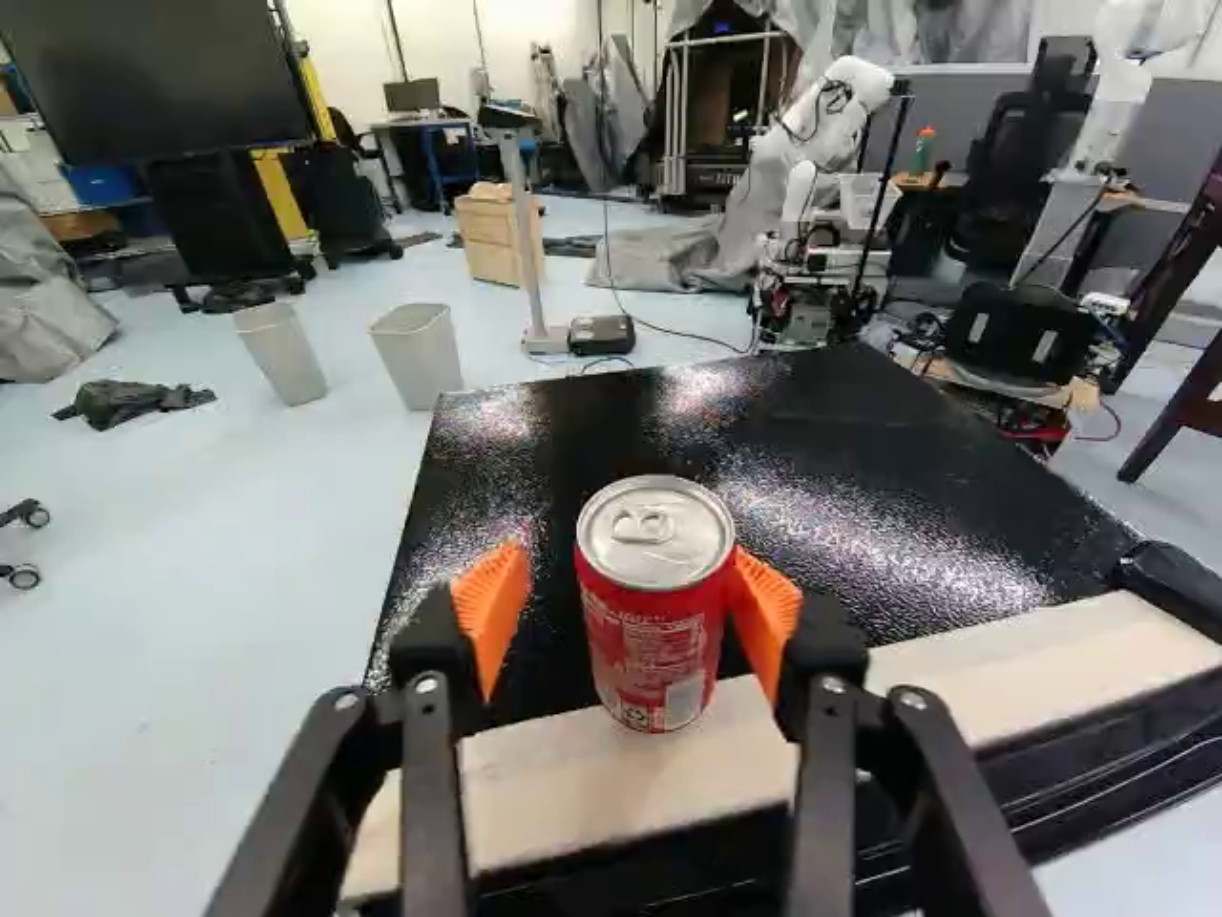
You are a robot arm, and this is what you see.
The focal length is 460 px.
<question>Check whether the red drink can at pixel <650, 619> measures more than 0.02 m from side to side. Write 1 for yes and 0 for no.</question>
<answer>1</answer>
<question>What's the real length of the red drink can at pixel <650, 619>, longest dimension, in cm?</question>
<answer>11.1</answer>
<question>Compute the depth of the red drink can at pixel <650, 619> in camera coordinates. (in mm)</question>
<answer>152</answer>
